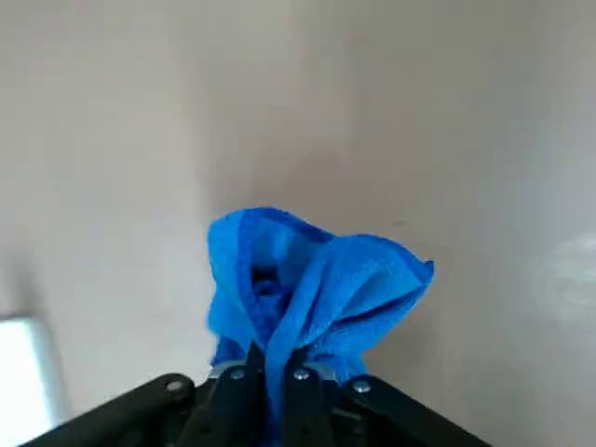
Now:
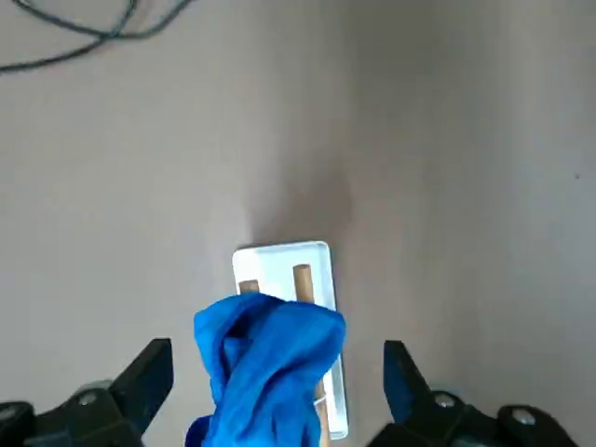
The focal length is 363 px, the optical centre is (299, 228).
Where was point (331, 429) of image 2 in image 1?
out of view
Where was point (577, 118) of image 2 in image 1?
[401, 131]
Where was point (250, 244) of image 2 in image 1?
out of view
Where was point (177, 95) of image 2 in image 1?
out of view
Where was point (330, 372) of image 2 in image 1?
out of view
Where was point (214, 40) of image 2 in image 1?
out of view
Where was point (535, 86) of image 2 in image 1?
[336, 81]
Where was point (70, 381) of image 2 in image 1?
out of view
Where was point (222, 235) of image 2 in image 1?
out of view
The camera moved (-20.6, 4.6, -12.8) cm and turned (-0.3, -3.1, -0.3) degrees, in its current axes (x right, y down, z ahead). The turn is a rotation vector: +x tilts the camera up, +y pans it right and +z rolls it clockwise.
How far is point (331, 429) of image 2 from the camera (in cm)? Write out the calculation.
In image 1: out of view, so can't triangulate
Depth ~ 43.2 cm
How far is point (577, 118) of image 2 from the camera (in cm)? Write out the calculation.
In image 1: (401, 131)
Lens distortion: small
With the camera's turn undone = (401, 131) rotated by (0.3, 3.1, 0.3) degrees = (423, 128)
Shift in x = 423 - 577 = -154 px
Pixels from centre = 423 - 299 = 124 px
Depth = (focal length * move right - pixels from centre * move ahead) / shift = (363 * (-20.6) - 124 * (-12.8)) / (-154) = (-7477.8 - (-1587.2)) / (-154) = -5890.6 / (-154) = 38.3 cm
